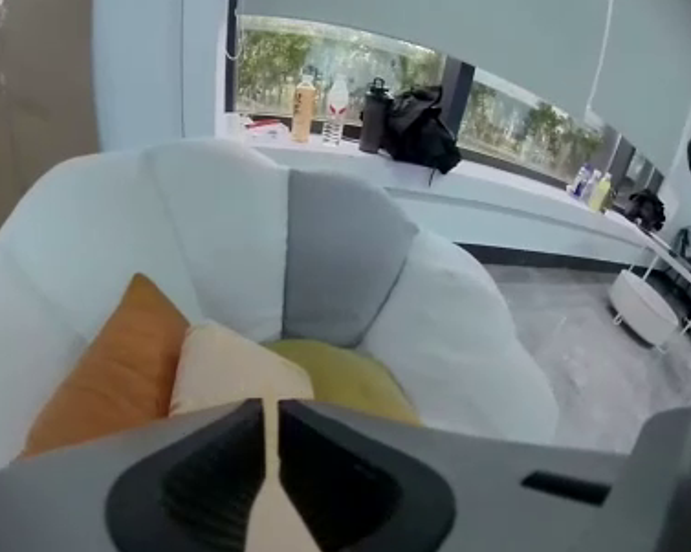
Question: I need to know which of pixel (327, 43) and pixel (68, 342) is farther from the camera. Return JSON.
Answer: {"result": "pixel (327, 43)"}

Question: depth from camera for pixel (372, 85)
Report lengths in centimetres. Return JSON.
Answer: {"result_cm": 79.2}

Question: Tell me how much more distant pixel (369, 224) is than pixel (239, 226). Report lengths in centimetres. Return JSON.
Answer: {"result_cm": 7.9}

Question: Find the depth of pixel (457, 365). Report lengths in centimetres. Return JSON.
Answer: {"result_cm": 38.8}

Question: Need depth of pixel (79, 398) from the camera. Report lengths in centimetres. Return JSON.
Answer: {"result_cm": 14.1}

